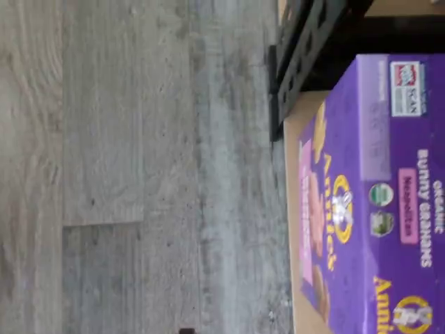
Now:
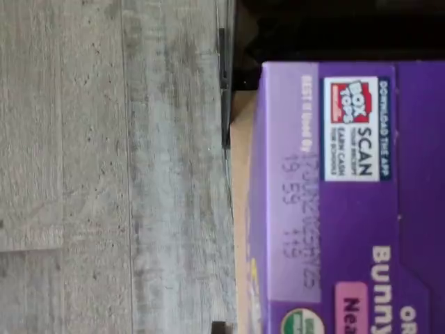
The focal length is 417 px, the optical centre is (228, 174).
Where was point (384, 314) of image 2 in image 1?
[425, 184]
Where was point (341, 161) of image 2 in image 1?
[400, 106]
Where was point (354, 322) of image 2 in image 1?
[409, 189]
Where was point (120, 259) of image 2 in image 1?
[189, 231]
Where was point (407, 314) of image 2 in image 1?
[437, 185]
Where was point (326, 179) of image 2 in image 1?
[393, 115]
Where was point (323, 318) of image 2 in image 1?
[392, 187]
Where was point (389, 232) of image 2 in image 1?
[427, 142]
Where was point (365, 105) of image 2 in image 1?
[413, 76]
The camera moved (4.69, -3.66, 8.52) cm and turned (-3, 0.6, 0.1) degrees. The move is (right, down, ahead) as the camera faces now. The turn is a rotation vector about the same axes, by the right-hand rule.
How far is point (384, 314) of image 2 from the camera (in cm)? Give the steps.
In image 1: (425, 184)
Lens distortion: small
With the camera's turn undone = (425, 184) rotated by (3, -0.6, -0.1) degrees = (420, 162)
Disparity in y = 162 - 314 = -152 px
Pixels from centre = 162 - 174 = -12 px
Depth = (focal length × move down - pixels from centre × move ahead) / disparity = (417 × (-3.66) - (-12) × 8.52) / (-152) = (-1526.22 - (-102.24)) / (-152) = -1423.98 / (-152) = 9.4 cm
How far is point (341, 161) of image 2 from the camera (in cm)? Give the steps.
In image 1: (400, 106)
Lens distortion: small
With the camera's turn undone = (400, 106) rotated by (3, -0.6, -0.1) degrees = (396, 83)
Disparity in y = 83 - 161 = -78 px
Pixels from centre = 83 - 174 = -91 px
Depth = (focal length × move down - pixels from centre × move ahead) / disparity = (417 × (-3.66) - (-91) × 8.52) / (-78) = (-1526.22 - (-775.32)) / (-78) = -750.9 / (-78) = 9.6 cm
